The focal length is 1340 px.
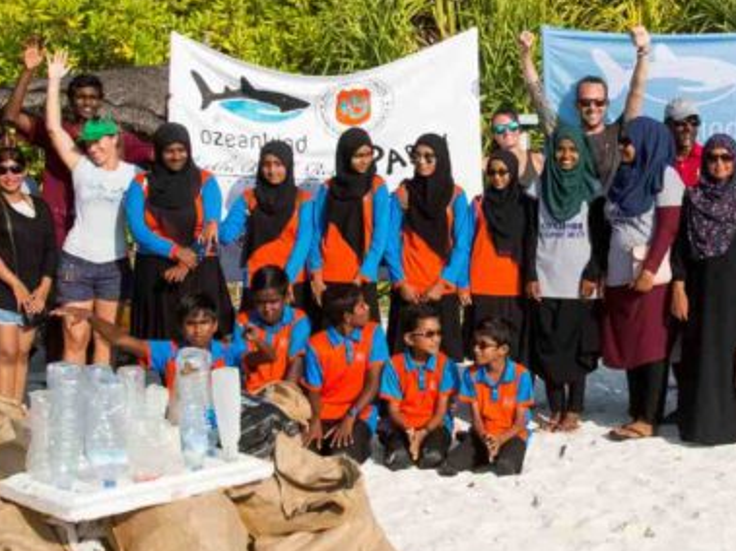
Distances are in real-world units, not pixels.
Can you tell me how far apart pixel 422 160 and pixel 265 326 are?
120 cm

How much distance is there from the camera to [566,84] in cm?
849

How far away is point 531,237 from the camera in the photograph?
7.07 meters

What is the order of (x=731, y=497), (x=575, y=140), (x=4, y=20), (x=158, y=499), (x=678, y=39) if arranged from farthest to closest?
(x=4, y=20) → (x=678, y=39) → (x=575, y=140) → (x=731, y=497) → (x=158, y=499)

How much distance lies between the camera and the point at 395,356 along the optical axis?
6551mm

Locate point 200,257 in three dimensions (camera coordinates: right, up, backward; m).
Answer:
(-0.83, 0.10, -7.00)

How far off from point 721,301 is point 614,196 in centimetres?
77

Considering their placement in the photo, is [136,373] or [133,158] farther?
[133,158]

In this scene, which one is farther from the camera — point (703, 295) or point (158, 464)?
point (703, 295)

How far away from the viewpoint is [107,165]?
7.08 meters

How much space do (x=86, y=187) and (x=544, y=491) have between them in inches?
111

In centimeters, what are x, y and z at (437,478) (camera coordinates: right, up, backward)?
(33, -93, -626)

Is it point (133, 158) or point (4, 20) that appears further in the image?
point (4, 20)

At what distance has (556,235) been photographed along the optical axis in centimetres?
692

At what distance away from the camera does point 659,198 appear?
6657 millimetres

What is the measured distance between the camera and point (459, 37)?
27.7ft

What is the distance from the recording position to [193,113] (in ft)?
28.1

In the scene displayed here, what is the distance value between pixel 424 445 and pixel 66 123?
10.6 feet

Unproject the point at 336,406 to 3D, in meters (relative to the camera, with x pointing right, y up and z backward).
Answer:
(-0.13, -0.61, -6.43)

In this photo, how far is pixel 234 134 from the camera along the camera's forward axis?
338 inches

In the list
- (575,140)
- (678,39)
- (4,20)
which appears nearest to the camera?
(575,140)

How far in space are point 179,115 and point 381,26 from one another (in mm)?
2259

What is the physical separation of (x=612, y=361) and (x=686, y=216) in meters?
0.88
